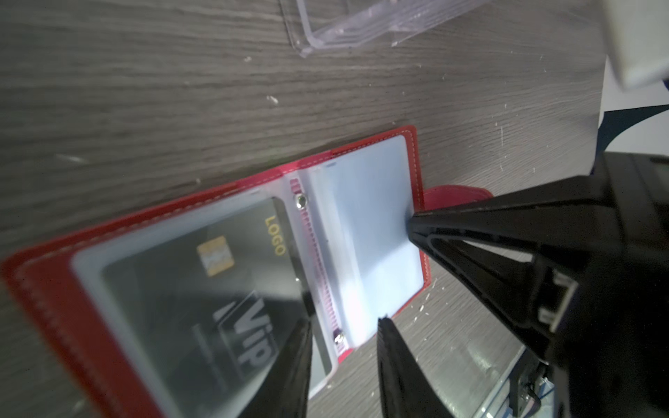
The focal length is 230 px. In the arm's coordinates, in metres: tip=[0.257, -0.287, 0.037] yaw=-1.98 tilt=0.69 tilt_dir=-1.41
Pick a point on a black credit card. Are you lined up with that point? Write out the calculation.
Black credit card: at (212, 296)
Spot straight below the gripper: (313, 312)
Error right in the image ≈ -0.041 m
Error up in the image ≈ 0.019 m
Image right, in the arm's axes = (cos(yaw), sin(yaw)) = (cos(-1.98), sin(-1.98)) = (-0.398, -0.917)
Image up, in the arm's axes = (-sin(yaw), cos(yaw)) = (0.917, -0.398)
Move = error right · image right + error up · image up = -0.041 · (-0.398, -0.917) + 0.019 · (0.917, -0.398) = (0.034, 0.030) m
Goal = tip + move = (0.257, -0.287) + (0.034, 0.030) = (0.291, -0.257) m
Length of the move = √(0.034² + 0.030²) = 0.045 m
Lined up (within 0.02 m)? 0.045 ≥ 0.02, so no
